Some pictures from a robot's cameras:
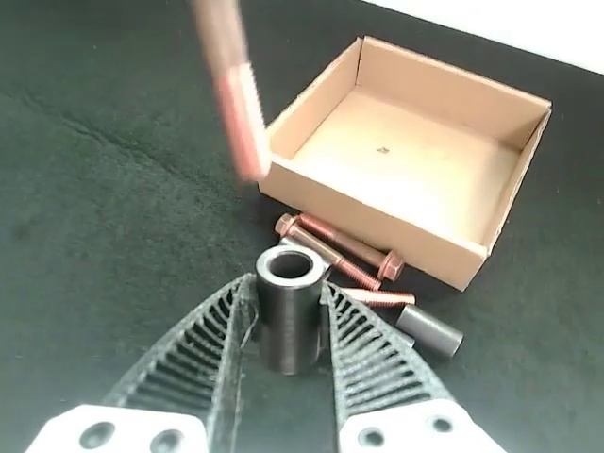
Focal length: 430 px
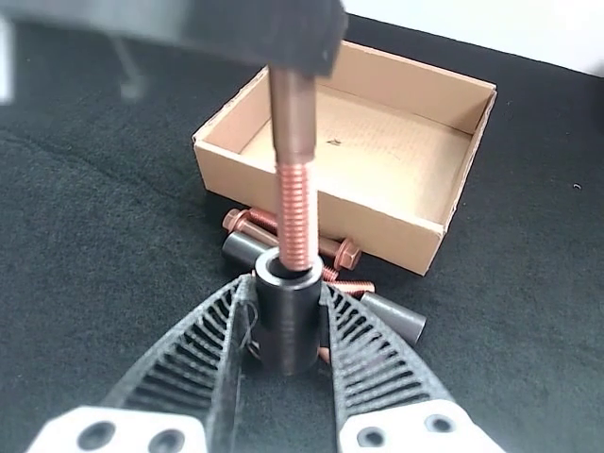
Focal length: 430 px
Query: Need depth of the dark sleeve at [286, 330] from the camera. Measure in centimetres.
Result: It's roughly 12.1cm from the lens.
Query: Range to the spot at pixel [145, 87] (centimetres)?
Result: Estimated at 36.9cm.
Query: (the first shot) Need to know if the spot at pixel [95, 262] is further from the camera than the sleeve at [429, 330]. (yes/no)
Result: Yes
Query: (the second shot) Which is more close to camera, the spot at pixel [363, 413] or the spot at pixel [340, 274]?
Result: Pretty sure it's the spot at pixel [363, 413].
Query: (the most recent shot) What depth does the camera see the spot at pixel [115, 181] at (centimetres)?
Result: Approximately 29.5cm.
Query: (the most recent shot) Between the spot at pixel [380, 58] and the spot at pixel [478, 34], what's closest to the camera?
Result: That would be the spot at pixel [380, 58].
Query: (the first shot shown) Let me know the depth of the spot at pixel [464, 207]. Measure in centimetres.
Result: 29.5cm.
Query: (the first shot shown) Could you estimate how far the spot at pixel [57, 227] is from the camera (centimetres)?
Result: I'd estimate 28.7cm.
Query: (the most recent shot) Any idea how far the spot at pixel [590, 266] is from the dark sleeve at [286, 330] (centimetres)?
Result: approx 22.4cm
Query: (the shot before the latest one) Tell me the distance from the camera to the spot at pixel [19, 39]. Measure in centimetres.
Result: Its depth is about 43.0cm.
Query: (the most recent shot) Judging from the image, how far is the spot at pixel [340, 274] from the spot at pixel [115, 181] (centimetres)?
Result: Around 16.7cm, point to point.
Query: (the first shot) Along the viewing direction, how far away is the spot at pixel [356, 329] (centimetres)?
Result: Estimated at 10.6cm.
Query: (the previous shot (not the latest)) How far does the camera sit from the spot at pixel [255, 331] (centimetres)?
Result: I'd say 12.9cm.
